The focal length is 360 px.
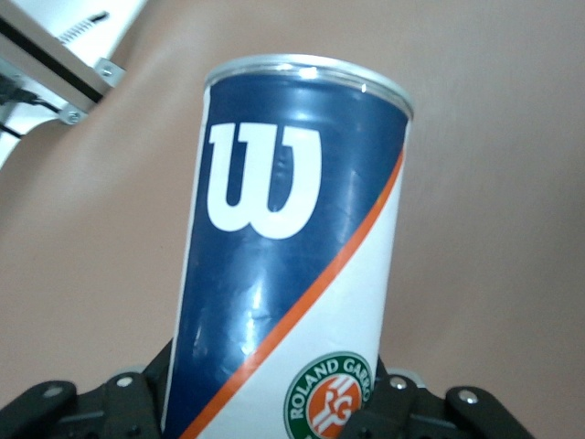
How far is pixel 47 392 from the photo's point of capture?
0.337ft

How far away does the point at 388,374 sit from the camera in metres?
0.118

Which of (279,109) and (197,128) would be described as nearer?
(279,109)

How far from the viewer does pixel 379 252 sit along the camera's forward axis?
0.341 feet

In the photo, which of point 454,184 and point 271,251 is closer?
point 271,251

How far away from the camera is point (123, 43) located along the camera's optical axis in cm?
37.9

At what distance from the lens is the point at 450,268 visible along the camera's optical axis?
0.293 meters

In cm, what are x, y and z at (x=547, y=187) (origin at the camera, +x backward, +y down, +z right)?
(-29.3, -3.0, 21.0)

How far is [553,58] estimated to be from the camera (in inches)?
12.24

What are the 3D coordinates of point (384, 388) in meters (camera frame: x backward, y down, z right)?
(-0.110, 0.051, 0.028)

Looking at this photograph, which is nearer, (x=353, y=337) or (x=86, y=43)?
(x=353, y=337)

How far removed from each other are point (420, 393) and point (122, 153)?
1.142 feet

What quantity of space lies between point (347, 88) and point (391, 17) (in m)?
0.305

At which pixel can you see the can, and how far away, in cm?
[293, 265], 9.4 cm

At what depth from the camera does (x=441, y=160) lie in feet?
1.017

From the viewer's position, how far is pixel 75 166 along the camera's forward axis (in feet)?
1.166

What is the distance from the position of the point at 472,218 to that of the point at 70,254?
37.4 centimetres

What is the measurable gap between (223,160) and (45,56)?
0.951 feet
